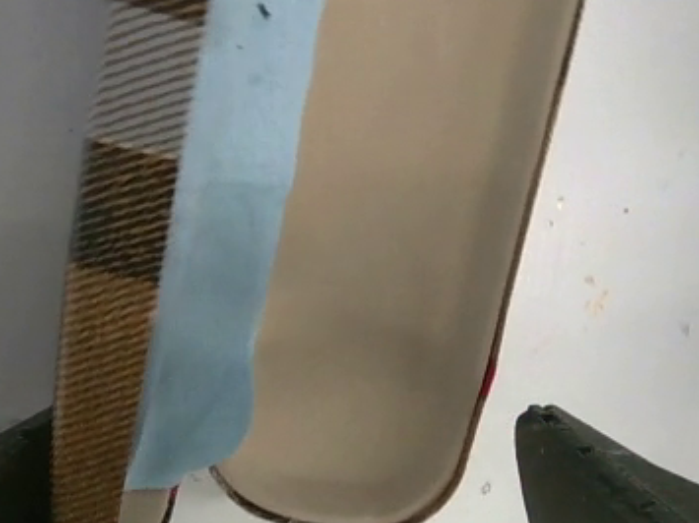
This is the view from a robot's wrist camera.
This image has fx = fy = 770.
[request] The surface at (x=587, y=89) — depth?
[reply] The camera is separated from the surface at (x=587, y=89) by 226 millimetres.
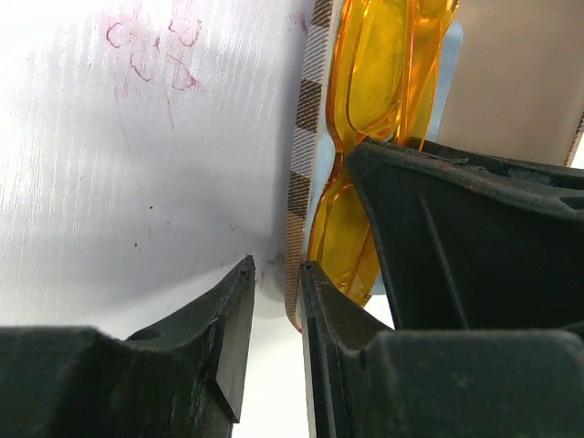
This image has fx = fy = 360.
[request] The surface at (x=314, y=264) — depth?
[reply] The camera is separated from the surface at (x=314, y=264) by 135 millimetres.
